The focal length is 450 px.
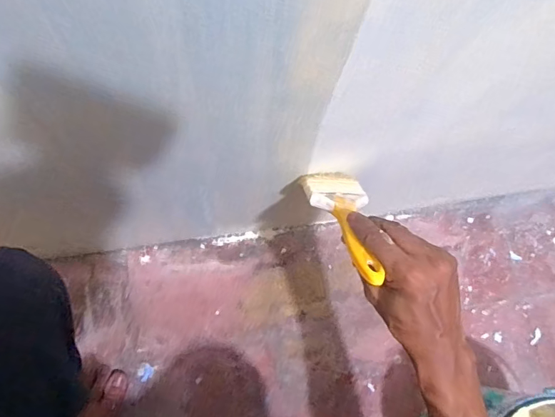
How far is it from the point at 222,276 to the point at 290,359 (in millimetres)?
156

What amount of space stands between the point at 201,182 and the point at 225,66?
20.7cm

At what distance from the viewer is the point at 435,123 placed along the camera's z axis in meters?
0.426

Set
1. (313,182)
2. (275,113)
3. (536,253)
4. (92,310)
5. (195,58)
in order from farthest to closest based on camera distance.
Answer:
(536,253) > (92,310) > (313,182) > (275,113) > (195,58)

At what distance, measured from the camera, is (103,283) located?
65.7 centimetres

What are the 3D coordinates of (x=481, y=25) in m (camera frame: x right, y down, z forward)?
(0.129, -0.115, 0.284)

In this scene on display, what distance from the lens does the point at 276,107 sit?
1.157ft

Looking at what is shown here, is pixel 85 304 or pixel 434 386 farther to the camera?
pixel 85 304

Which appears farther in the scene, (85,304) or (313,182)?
(85,304)

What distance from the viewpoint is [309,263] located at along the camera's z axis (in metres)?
0.697

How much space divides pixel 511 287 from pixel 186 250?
514 millimetres

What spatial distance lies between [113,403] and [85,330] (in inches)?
4.17

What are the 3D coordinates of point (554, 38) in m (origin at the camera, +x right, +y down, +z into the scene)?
(0.198, -0.121, 0.321)

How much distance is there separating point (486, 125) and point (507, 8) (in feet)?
0.658

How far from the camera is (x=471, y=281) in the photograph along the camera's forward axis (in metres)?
0.707

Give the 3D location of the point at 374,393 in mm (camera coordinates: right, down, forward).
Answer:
(140, 265, 647)

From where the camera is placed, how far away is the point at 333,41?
0.283 meters

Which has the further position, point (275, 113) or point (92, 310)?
point (92, 310)

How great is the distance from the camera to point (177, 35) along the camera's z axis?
0.842ft

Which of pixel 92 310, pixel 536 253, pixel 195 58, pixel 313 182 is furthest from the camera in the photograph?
pixel 536 253

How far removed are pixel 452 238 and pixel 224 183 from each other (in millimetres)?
418

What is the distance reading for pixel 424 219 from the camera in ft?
2.413

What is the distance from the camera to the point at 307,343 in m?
0.658
